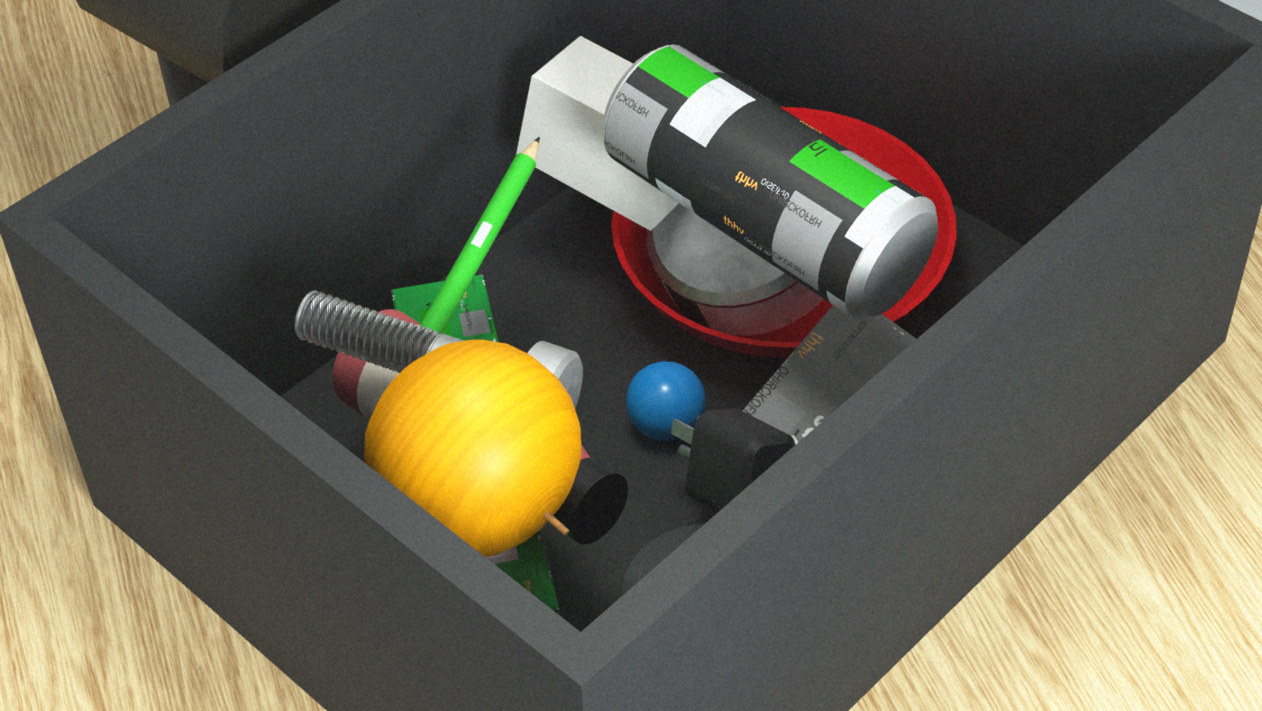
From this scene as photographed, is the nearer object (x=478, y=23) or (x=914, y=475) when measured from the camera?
(x=914, y=475)

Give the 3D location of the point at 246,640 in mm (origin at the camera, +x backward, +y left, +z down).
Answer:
(-850, 154, 114)

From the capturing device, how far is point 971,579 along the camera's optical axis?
0.850 meters

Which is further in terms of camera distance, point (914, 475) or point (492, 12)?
point (492, 12)

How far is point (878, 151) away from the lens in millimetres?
983

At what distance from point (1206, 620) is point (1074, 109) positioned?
0.224 m

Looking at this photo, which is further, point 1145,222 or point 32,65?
point 32,65

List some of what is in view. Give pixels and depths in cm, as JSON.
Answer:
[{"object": "can", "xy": [770, 181], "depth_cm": 79.8}, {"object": "ball", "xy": [664, 399], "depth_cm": 88.6}]

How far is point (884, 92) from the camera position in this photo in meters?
0.993

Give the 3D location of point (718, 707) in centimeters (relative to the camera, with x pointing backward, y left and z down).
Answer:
(-71.9, -3.0, 11.9)

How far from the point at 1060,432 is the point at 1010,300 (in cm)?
12.6

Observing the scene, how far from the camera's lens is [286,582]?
77.2 cm

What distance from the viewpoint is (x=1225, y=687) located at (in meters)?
0.823

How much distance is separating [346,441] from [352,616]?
18.4cm

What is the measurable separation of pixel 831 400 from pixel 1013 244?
6.41 inches

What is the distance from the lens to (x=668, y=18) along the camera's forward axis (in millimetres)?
1009

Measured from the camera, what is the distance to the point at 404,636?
715mm

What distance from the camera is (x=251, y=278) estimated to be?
2.879 feet
